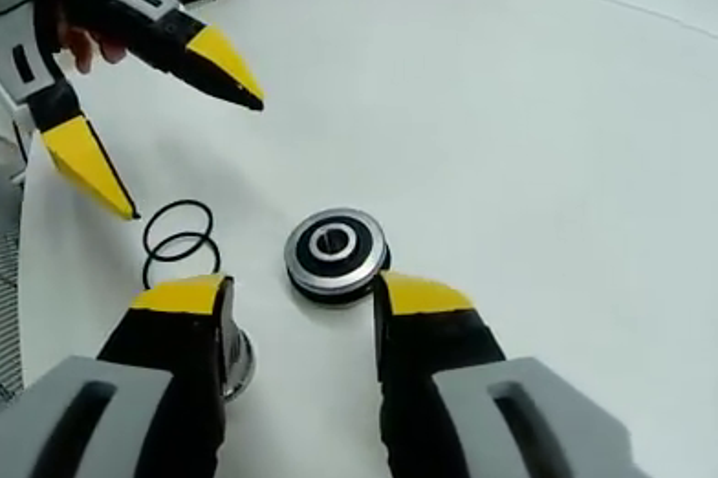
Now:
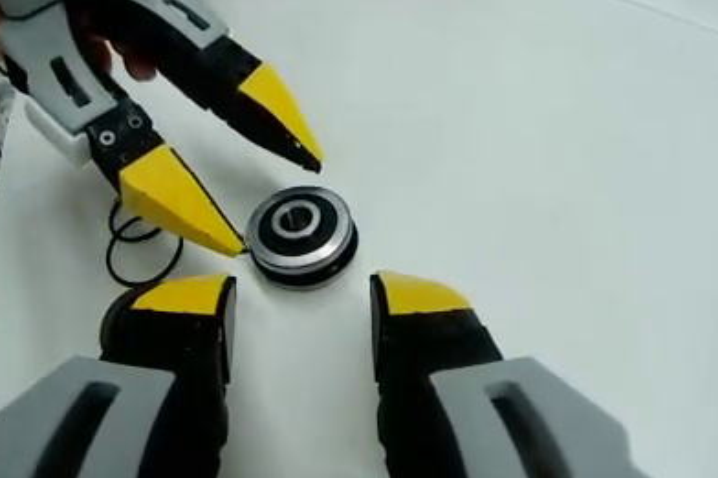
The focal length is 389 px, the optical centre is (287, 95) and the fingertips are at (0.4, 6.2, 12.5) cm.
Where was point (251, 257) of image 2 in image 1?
[289, 277]
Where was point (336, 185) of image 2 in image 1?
[366, 205]
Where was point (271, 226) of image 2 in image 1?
[308, 248]
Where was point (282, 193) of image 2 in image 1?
[319, 215]
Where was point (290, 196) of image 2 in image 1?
[326, 219]
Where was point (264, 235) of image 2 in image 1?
[301, 256]
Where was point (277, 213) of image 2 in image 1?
[314, 235]
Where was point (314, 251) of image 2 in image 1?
[349, 273]
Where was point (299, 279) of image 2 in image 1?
[333, 299]
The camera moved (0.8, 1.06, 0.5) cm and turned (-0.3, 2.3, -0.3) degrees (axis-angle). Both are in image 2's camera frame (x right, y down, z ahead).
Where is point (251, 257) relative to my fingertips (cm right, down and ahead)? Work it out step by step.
Same point in image 1: (289, 277)
Lens distortion: too large to triangulate
Depth by eye ≈ 14.7 cm
Right of the camera ≈ -1.4 cm
Down from the camera ≈ 6.5 cm
From the fingertips = (right, down, depth) - fingertips = (-1.4, 6.5, 14.7) - (0.4, 6.2, 12.5) = (-1.8, 0.3, 2.2) cm
Between the fingers? no
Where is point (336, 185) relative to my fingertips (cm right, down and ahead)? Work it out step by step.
Same point in image 1: (366, 205)
Lens distortion: too large to triangulate
Depth by eye ≈ 18.4 cm
Right of the camera ≈ 2.4 cm
Down from the camera ≈ 4.4 cm
From the fingertips = (right, down, depth) - fingertips = (2.4, 4.4, 18.4) - (0.4, 6.2, 12.5) = (2.0, -1.8, 5.9) cm
Between the fingers? no
